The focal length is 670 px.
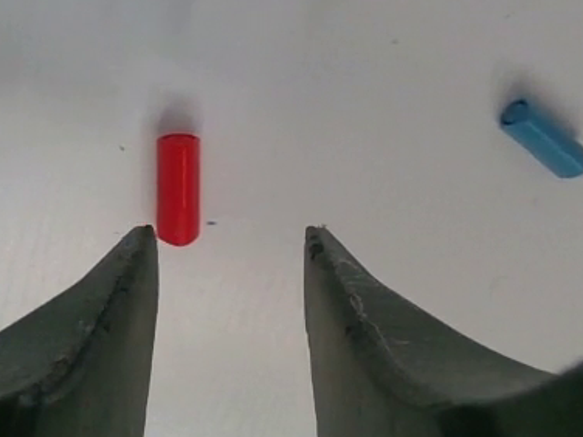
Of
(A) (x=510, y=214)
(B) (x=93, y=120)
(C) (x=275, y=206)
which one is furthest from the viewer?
(A) (x=510, y=214)

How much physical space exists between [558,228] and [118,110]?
152 mm

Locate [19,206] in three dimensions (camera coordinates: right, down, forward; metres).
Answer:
(-0.078, -0.003, 0.184)

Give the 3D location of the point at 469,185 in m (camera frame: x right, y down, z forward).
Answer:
(0.056, -0.011, 0.219)

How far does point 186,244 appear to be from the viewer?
19.4 cm

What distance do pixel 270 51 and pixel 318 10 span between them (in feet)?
0.059

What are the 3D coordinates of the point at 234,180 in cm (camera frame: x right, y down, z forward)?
(-1.7, -1.2, 19.8)

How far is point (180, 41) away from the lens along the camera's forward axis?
178mm

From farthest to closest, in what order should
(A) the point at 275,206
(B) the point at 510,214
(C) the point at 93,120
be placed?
(B) the point at 510,214
(A) the point at 275,206
(C) the point at 93,120

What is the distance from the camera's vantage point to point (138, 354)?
4.59 inches

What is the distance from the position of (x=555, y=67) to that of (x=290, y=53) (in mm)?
85

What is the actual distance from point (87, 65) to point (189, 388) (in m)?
0.110

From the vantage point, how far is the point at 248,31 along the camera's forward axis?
0.182m

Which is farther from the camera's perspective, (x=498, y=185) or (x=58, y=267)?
(x=498, y=185)

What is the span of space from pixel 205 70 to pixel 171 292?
0.070 m

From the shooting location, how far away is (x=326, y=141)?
0.201 meters

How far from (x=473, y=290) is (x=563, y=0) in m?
0.098

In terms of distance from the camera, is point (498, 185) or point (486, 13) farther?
point (498, 185)

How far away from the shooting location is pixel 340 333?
95 millimetres

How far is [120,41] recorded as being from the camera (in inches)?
6.86

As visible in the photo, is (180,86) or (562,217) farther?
(562,217)

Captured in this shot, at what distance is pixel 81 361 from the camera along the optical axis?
0.077m

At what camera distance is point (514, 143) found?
0.217 m
